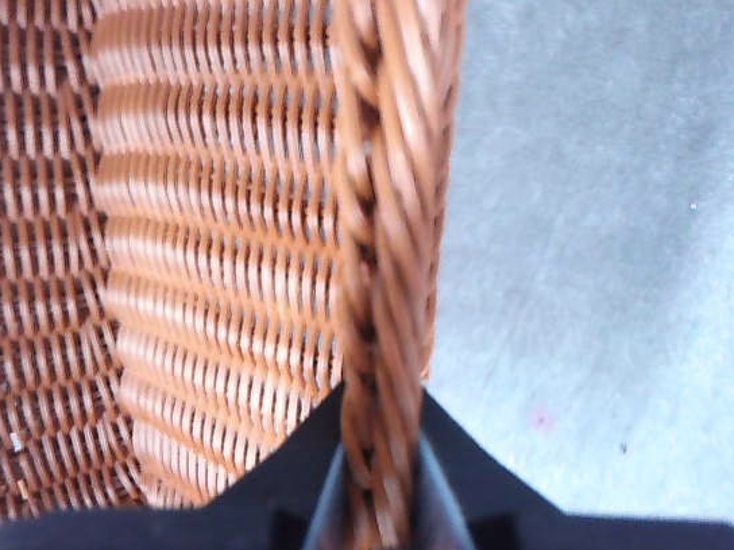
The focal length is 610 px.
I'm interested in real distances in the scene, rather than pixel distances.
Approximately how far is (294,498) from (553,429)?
23.9 cm

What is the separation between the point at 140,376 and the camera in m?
0.248

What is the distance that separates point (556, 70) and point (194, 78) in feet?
0.527

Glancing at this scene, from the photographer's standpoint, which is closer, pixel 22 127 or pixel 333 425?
pixel 333 425

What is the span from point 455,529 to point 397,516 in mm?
39

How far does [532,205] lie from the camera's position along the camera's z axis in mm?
285

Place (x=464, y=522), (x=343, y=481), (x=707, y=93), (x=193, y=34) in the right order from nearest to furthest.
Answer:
(x=464, y=522), (x=343, y=481), (x=193, y=34), (x=707, y=93)

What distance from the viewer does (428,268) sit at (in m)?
0.101

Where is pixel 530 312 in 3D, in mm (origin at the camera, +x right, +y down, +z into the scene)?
(79, 18, 291)

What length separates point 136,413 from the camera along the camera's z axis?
0.831ft

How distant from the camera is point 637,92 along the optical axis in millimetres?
265

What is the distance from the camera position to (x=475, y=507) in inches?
3.15

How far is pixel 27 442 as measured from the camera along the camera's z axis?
0.238 metres

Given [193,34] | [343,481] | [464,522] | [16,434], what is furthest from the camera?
[16,434]

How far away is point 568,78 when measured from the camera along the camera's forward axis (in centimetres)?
27.4

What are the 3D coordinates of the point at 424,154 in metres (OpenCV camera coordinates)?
(0.009, -0.019, 0.093)

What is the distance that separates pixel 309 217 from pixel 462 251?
0.428 ft

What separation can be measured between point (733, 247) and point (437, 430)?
218 millimetres

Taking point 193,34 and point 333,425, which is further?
point 193,34

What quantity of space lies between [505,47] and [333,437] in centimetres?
23.4

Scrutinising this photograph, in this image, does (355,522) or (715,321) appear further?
(715,321)

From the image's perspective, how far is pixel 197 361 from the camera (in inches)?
8.86

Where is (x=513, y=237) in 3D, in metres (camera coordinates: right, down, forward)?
(0.070, -0.018, 0.290)
